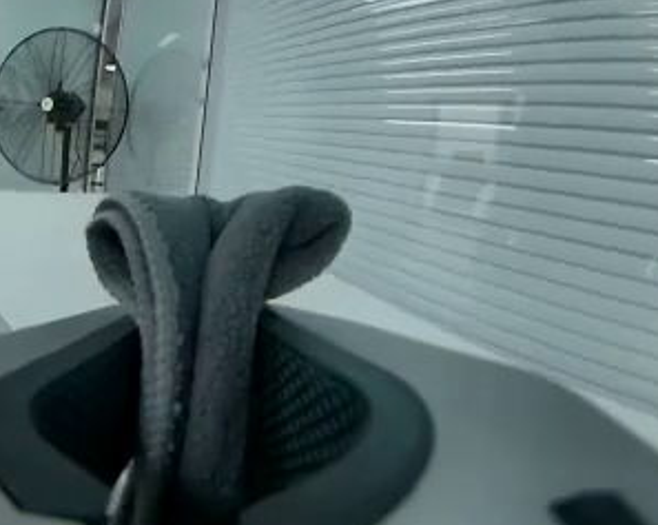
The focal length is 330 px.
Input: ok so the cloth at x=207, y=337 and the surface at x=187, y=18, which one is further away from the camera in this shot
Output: The surface at x=187, y=18 is farther.
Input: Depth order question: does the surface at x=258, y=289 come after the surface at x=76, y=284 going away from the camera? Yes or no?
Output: No.
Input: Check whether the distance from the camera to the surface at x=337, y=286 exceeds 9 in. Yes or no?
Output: Yes.
